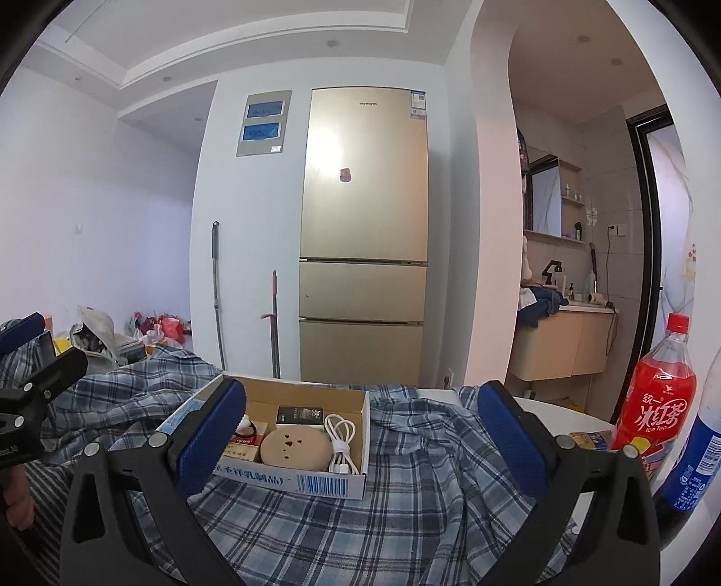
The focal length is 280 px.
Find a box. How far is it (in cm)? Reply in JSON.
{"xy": [266, 395], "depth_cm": 40.2}
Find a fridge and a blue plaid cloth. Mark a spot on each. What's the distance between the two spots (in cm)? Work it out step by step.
Fridge: at (364, 228), depth ≈ 108.4 cm
Blue plaid cloth: at (441, 507), depth ≈ 21.3 cm
Offset across the image ≈ 50.1 cm
Depth offset = 108.4 - 21.3 = 87.1 cm
Straight-line distance = √(offset across the image² + depth offset²) = √(50.1² + 87.1²) = 100.5 cm
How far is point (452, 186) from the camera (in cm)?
151.6
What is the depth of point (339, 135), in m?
1.028
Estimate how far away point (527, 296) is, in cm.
118.6
